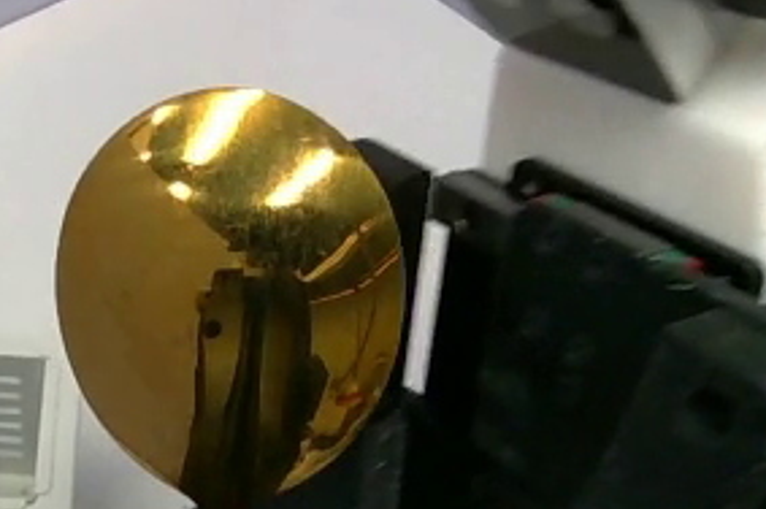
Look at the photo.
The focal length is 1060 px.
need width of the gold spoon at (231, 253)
0.041m.
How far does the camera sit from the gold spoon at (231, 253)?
0.120m.
